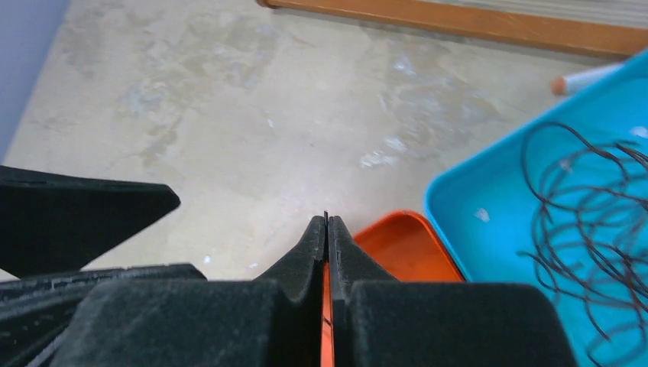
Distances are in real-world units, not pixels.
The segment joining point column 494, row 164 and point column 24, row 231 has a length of 283 mm.
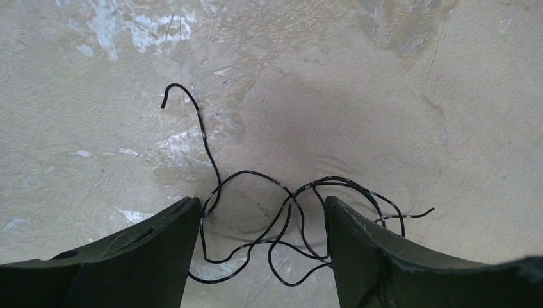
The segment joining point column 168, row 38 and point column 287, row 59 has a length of 64 mm.
